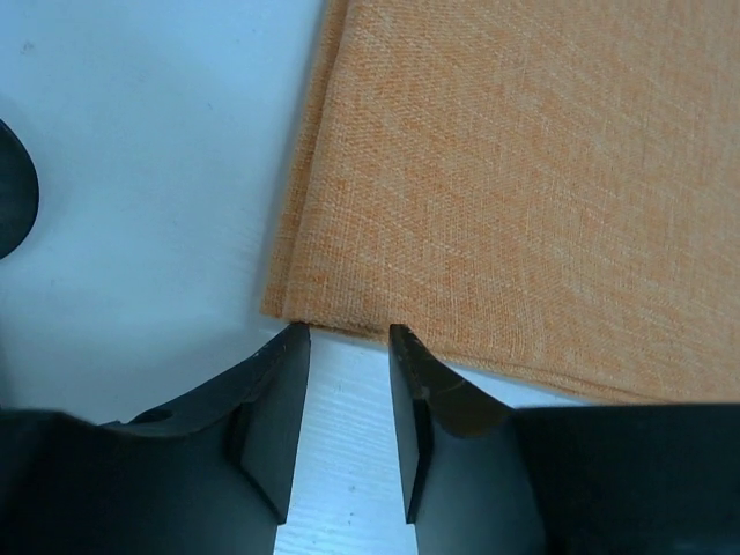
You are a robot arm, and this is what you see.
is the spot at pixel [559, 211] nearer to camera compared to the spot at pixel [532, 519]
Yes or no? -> No
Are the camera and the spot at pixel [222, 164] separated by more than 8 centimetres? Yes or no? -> Yes
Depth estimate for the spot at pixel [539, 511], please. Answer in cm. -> 3.2 centimetres
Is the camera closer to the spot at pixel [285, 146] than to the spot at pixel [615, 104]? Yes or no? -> Yes
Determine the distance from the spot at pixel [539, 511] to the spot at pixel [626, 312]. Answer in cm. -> 22.5 centimetres
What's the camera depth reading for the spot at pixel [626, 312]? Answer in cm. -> 22.5 centimetres
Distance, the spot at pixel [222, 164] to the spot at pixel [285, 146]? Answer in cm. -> 2.5 centimetres
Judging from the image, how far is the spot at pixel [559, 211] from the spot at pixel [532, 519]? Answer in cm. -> 20.3 centimetres
